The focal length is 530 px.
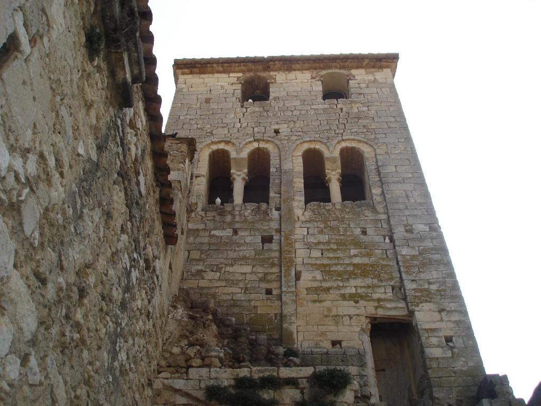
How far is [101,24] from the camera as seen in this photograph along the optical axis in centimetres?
386

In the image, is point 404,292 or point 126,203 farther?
point 404,292

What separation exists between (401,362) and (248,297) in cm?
245

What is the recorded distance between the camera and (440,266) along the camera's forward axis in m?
8.38

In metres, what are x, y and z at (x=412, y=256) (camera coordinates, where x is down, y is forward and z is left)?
(0.86, 8.55, -2.28)

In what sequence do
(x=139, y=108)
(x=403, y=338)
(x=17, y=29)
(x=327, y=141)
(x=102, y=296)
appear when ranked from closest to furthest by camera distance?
(x=17, y=29)
(x=102, y=296)
(x=139, y=108)
(x=403, y=338)
(x=327, y=141)

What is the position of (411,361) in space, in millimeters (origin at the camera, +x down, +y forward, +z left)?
(2288, 7672, -2036)

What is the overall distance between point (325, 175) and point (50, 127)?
8.00 m

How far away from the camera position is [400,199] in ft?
31.7

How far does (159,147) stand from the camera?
18.8 ft

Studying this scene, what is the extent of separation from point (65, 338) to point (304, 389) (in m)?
3.63

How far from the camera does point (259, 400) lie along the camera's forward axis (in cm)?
594

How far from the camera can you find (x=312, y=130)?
11508mm

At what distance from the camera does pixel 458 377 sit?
22.7ft

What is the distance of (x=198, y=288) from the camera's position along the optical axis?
8164 mm

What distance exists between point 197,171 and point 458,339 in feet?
18.8

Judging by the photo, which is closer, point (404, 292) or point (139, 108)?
point (139, 108)

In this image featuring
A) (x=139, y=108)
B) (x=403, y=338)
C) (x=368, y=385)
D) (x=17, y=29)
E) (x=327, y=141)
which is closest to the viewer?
(x=17, y=29)

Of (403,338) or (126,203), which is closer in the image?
(126,203)

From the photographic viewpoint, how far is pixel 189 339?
22.5ft

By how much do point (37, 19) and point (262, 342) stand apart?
5.49m

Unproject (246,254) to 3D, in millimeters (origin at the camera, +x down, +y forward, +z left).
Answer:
(838, 8727, 395)

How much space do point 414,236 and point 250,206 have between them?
2922mm
